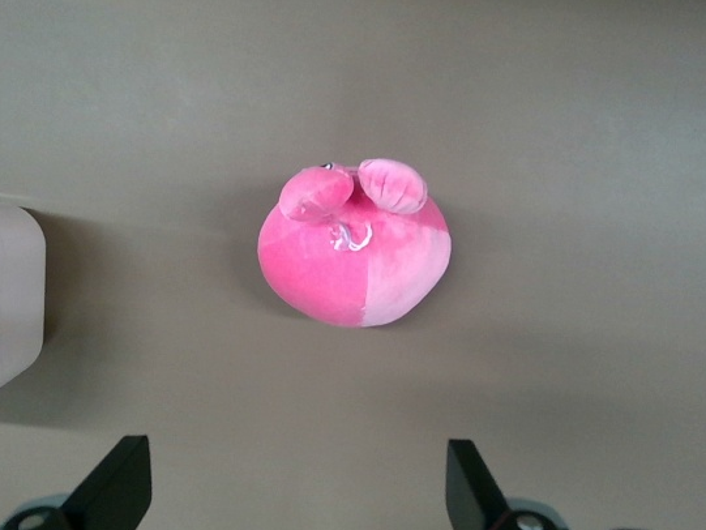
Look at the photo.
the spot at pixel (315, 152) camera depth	55.2 cm
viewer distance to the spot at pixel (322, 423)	59.8 cm
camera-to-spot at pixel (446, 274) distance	57.4 cm
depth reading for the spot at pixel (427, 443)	60.4 cm
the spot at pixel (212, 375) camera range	58.7 cm
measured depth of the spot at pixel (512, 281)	57.7 cm
